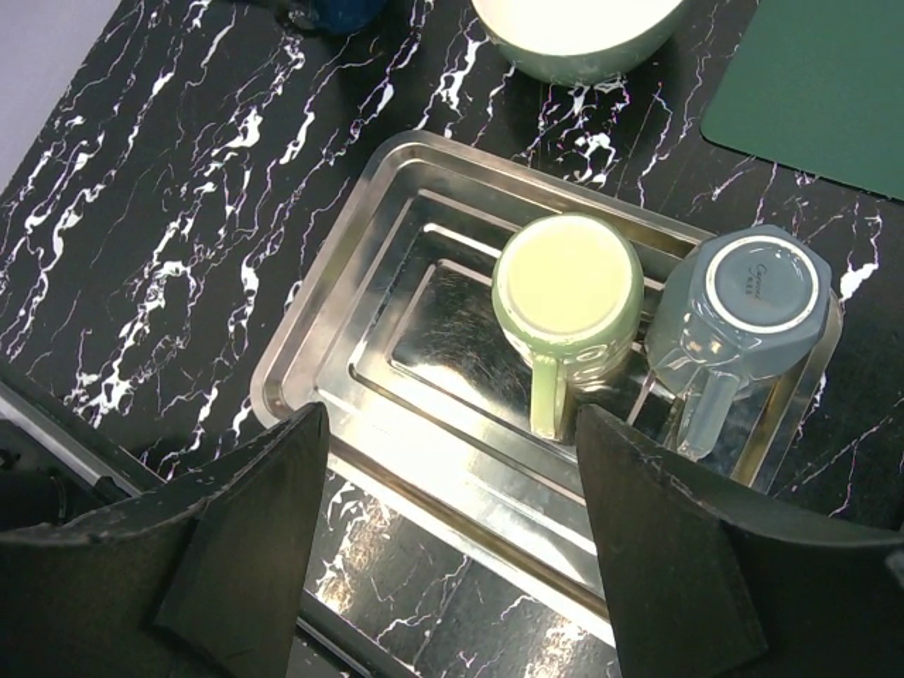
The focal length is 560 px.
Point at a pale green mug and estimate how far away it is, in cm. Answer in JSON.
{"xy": [568, 290], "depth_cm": 29.3}
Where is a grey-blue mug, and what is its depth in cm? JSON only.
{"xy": [749, 304], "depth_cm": 24.9}
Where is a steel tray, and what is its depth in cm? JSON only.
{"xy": [369, 212], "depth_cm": 43.6}
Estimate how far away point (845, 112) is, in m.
0.362
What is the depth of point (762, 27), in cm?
38.9
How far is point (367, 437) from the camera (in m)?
0.401
